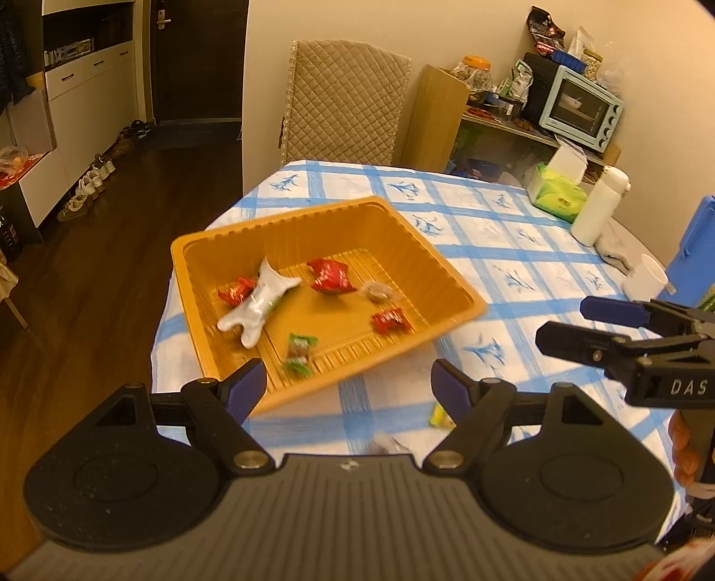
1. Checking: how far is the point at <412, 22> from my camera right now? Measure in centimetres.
It's about 100.4 centimetres away.
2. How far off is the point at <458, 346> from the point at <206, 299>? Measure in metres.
Around 0.284 metres.
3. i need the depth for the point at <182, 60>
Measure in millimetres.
It's 2136 millimetres away.
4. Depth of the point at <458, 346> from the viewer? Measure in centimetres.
Roughly 36.4 centimetres.
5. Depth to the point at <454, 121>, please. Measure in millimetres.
About 999 millimetres from the camera.
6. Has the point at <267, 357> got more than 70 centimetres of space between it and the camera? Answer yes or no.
no
